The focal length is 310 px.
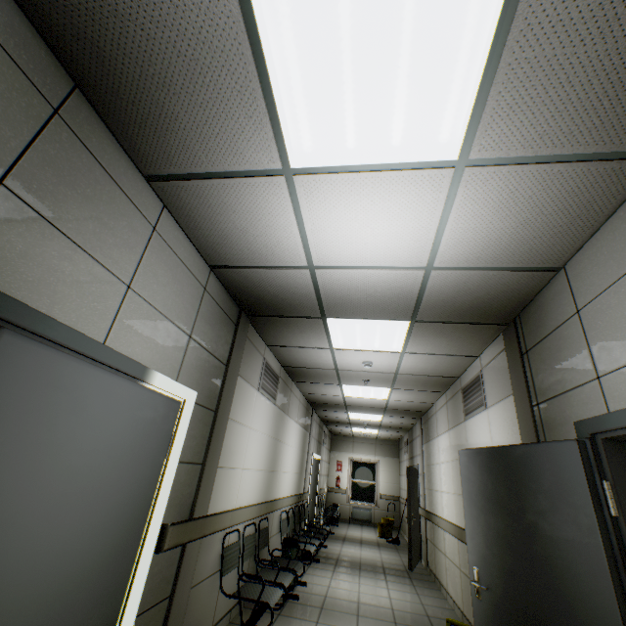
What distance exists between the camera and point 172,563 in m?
2.57

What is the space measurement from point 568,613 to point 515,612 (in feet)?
1.72

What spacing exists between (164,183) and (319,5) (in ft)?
4.59

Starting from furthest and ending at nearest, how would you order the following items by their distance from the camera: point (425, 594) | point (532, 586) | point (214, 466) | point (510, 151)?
point (425, 594) > point (214, 466) > point (532, 586) > point (510, 151)

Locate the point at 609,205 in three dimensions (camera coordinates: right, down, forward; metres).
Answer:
(1.79, -0.65, 1.89)

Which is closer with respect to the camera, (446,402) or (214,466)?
(214,466)

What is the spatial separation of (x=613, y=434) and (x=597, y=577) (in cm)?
82

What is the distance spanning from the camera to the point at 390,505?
1278cm

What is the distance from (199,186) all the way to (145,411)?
5.21ft

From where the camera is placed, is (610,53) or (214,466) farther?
(214,466)

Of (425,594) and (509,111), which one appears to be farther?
(425,594)

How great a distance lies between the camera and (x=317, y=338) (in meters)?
4.28

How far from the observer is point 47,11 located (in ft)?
4.39

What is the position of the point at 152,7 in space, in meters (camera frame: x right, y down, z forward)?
(-0.66, -1.26, 1.29)

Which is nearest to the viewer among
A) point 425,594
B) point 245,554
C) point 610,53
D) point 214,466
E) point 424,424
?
point 610,53

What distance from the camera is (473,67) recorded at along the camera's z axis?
135 centimetres

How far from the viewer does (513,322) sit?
10.5ft

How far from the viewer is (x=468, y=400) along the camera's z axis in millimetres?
4605

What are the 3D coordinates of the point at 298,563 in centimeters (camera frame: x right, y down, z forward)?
(-21, 367, 458)

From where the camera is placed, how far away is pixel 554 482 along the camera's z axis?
2178 mm

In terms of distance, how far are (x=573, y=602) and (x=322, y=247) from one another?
2.83m

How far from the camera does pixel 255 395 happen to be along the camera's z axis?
4.38 metres

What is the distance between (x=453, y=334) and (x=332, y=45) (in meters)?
3.14
